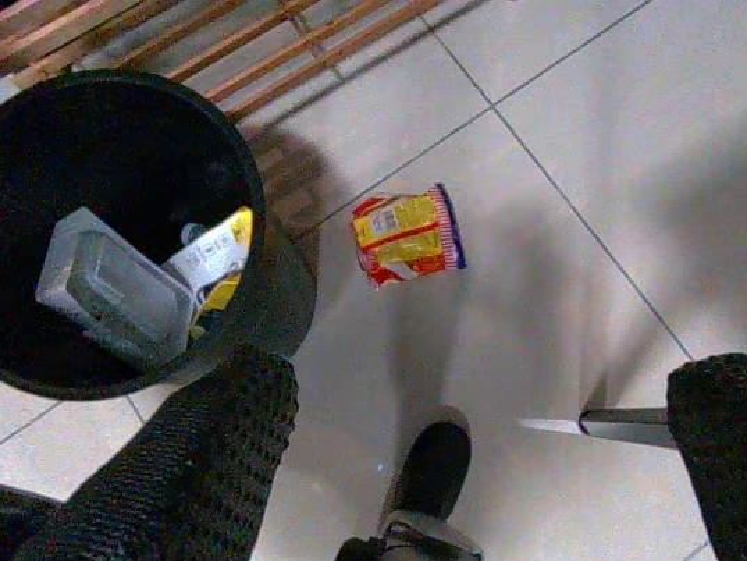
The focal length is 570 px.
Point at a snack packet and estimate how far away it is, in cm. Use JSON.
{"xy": [406, 233], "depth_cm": 61.5}
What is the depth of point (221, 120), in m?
0.423
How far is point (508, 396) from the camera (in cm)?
62.0
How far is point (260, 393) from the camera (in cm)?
8.8
